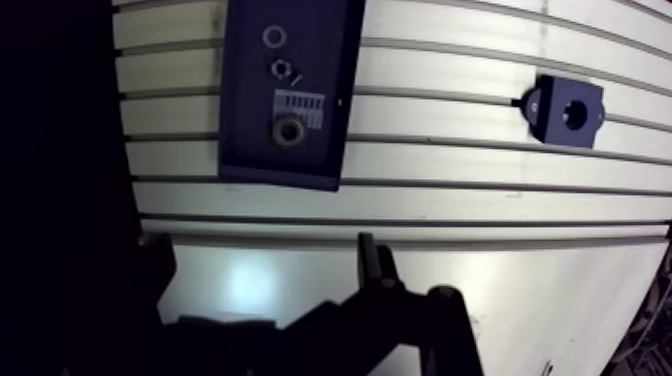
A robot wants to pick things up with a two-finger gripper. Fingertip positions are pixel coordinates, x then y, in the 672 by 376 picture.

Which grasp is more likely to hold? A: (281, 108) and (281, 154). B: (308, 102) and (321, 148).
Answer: A

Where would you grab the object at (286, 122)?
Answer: [[265, 121], [315, 141]]

